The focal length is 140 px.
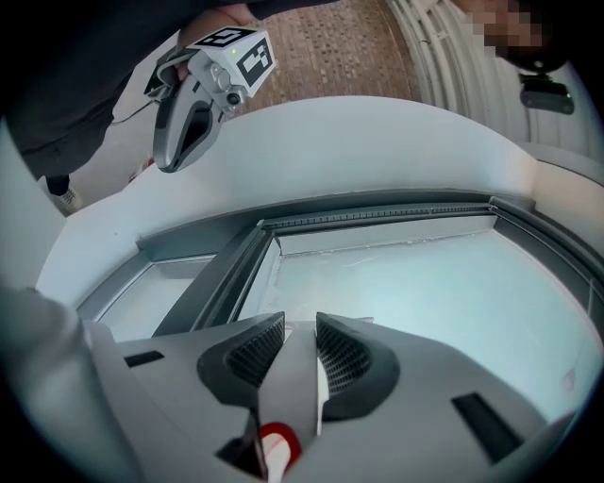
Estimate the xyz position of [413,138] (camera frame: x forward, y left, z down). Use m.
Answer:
(0.260, -0.296, -0.276)

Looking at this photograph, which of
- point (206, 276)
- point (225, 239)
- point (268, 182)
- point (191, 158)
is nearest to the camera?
point (191, 158)

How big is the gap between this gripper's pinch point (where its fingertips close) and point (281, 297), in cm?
15.2

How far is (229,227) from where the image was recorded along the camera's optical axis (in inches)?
14.83

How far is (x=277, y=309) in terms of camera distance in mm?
222

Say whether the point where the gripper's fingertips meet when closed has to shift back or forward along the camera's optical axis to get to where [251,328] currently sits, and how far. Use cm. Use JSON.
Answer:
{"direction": "back", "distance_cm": 3.1}

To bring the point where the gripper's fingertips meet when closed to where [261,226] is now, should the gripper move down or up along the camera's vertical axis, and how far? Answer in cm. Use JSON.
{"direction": "up", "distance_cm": 9.4}

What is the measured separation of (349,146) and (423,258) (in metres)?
0.313

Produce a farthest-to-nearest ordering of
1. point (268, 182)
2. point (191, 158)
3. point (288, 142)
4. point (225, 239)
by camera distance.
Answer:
1. point (225, 239)
2. point (268, 182)
3. point (288, 142)
4. point (191, 158)

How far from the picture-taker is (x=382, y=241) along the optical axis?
1.010 feet

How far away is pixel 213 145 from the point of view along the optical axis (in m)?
0.301

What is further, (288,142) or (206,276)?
(288,142)

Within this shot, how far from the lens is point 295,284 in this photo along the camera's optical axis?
0.275 m

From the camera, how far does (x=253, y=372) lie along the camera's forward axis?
0.064 m

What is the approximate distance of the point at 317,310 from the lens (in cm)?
21.0

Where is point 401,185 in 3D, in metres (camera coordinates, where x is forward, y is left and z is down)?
(0.328, -0.280, -0.161)

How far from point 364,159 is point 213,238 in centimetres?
47.5

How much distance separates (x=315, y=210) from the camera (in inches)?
13.41

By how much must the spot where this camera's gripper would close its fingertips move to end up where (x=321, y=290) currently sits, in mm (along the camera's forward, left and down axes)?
(143, -45, 32)

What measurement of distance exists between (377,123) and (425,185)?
22.5cm

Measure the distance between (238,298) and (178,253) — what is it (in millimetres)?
441

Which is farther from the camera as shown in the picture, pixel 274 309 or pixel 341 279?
pixel 341 279

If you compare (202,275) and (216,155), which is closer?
(202,275)

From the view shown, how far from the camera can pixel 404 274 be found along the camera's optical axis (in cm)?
23.5

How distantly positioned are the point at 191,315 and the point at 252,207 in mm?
312

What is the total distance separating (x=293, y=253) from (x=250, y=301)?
163 mm

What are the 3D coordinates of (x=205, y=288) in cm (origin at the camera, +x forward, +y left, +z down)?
(18.5, 14.3, 6.7)
